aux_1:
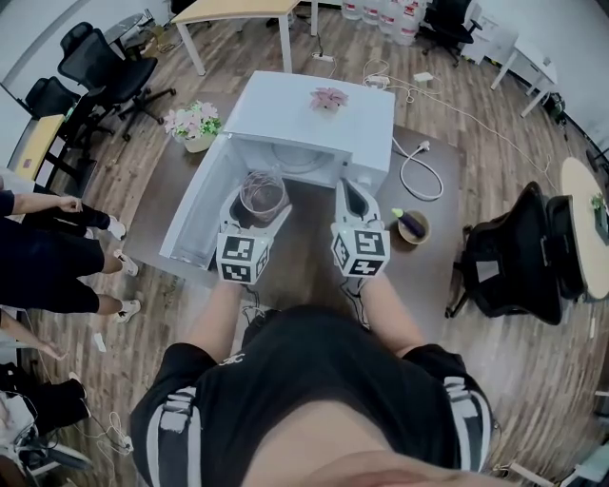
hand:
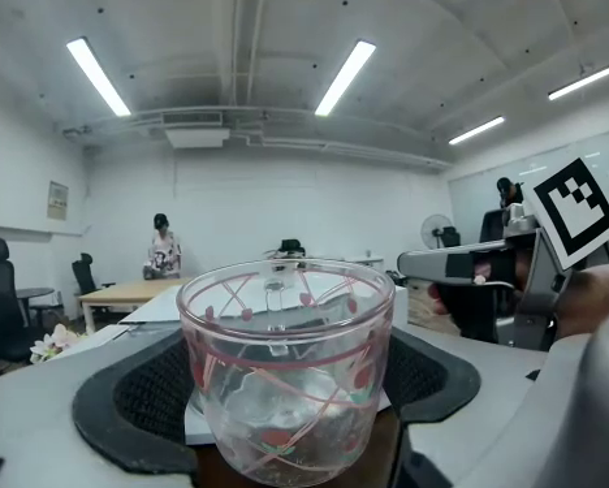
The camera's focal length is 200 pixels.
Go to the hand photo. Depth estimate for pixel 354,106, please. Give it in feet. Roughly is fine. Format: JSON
{"estimate_ft": 11}

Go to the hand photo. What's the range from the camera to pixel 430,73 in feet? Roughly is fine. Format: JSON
{"estimate_ft": 8}

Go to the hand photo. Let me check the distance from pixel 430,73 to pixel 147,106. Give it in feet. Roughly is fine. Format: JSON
{"estimate_ft": 16}

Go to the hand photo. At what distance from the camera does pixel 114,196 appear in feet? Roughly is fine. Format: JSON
{"estimate_ft": 8}

